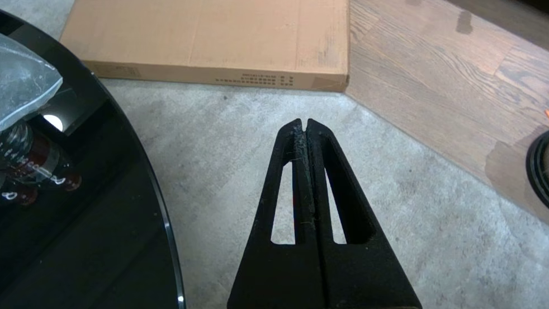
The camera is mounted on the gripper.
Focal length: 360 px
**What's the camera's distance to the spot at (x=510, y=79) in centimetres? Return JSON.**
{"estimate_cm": 90.6}

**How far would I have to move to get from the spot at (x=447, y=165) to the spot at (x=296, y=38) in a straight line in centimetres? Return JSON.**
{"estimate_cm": 45.1}

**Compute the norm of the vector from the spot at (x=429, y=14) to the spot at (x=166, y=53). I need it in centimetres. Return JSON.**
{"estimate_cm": 70.8}

